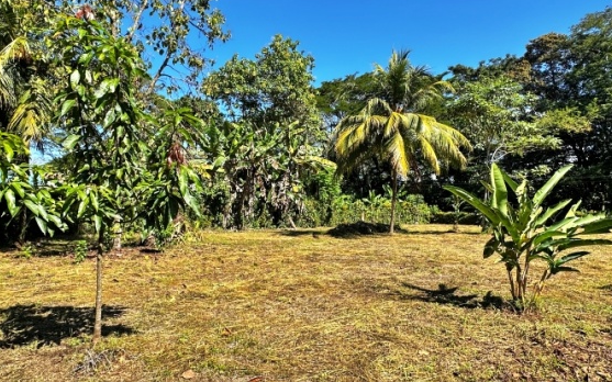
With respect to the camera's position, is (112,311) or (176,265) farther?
(176,265)

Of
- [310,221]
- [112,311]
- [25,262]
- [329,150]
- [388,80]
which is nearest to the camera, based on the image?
[112,311]

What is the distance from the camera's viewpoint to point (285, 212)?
47.2ft

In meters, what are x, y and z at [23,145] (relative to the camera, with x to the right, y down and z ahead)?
(-1.72, -0.28, 2.33)

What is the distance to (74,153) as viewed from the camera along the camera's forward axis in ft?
9.55

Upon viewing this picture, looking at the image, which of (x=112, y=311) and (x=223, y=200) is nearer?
(x=112, y=311)

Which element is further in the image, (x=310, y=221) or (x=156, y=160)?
(x=310, y=221)

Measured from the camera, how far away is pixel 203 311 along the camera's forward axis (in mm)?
4123

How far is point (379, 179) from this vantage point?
23.0m

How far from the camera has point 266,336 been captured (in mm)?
3416

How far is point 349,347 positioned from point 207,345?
118 cm

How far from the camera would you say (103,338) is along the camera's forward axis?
322 cm

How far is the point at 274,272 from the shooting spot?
240 inches

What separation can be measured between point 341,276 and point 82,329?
357 cm

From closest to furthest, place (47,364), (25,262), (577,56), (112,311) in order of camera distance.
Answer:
(47,364)
(112,311)
(25,262)
(577,56)

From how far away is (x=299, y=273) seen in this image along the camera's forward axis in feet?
19.8

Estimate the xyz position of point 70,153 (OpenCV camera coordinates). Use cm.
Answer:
(-180, -29, 294)

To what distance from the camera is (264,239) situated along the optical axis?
34.1 ft

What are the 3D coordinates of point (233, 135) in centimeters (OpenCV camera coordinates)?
(-230, -171, 1241)

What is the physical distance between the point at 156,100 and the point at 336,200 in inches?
340

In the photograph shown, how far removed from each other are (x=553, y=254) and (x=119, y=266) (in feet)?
20.0

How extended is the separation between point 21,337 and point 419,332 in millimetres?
3501

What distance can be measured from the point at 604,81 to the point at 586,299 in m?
19.7
